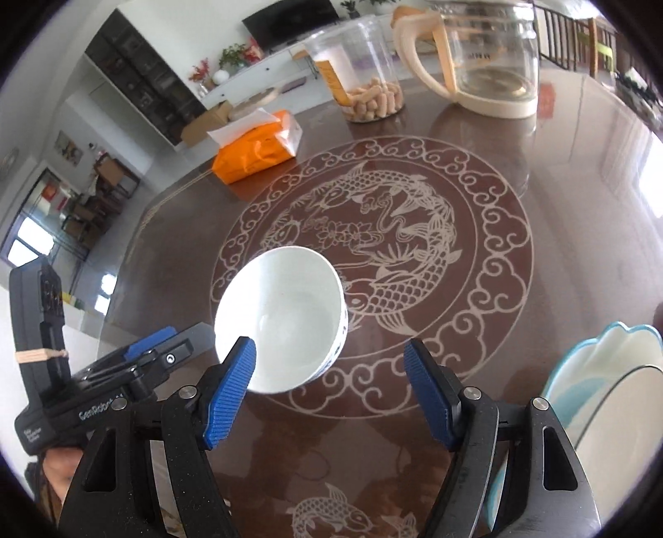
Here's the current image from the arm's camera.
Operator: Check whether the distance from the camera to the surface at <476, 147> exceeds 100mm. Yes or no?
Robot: Yes.
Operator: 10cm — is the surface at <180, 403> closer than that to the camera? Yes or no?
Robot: Yes.
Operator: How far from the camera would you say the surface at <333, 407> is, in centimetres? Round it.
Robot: 18cm.
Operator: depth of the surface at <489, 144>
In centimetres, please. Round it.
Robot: 23cm.
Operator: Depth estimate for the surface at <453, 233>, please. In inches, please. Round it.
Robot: 8in.
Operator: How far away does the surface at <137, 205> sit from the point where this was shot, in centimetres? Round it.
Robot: 266cm.
